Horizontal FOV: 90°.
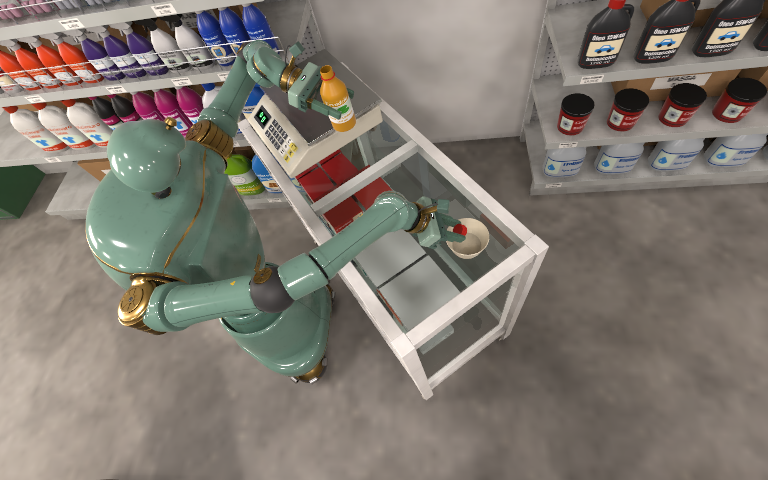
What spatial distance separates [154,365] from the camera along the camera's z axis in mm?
1999

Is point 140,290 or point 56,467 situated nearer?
point 140,290

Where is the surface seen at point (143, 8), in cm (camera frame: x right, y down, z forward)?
(-79.4, -76.4, 126.9)

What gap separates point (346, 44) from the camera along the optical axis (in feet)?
6.082

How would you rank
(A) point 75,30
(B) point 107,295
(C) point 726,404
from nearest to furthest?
(A) point 75,30 < (C) point 726,404 < (B) point 107,295

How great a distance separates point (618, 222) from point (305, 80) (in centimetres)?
175.3

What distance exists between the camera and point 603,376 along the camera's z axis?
5.370 ft

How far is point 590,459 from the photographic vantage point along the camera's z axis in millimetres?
1506

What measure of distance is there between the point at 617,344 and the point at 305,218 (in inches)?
57.67

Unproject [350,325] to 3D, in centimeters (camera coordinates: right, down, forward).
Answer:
(-16.8, 42.9, 192.9)

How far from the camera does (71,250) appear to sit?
8.134 feet

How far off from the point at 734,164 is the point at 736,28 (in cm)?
82.6

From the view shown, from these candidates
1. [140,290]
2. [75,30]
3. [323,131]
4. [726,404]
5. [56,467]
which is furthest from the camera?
[56,467]

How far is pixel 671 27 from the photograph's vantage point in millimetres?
1258

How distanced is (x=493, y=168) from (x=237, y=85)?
1.555 m

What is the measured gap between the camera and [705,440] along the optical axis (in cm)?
147.5

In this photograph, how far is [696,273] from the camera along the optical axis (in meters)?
1.777

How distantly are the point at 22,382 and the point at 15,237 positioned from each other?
1107 millimetres

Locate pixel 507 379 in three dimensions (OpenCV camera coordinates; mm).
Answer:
(544, 614, 1692)

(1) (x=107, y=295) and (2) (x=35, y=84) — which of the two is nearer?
(2) (x=35, y=84)

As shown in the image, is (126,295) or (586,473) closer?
(126,295)

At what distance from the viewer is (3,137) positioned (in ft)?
6.993

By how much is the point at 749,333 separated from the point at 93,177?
369.1 centimetres
